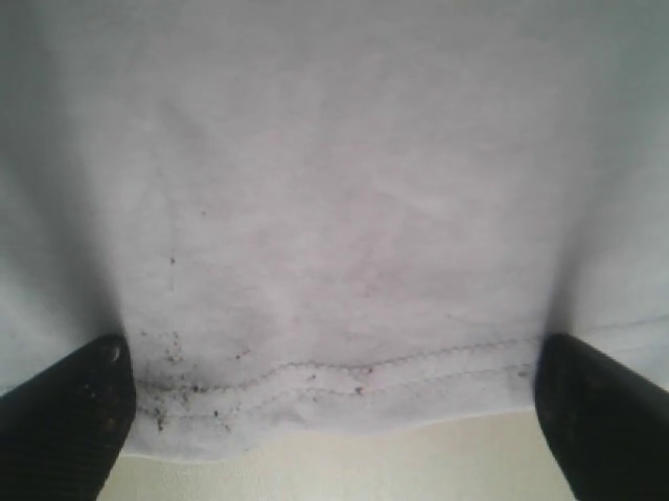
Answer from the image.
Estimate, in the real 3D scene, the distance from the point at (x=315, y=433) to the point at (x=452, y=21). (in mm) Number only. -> 98
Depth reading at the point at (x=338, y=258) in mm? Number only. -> 115
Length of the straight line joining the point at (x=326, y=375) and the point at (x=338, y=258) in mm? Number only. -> 30
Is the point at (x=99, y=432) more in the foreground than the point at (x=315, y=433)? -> yes
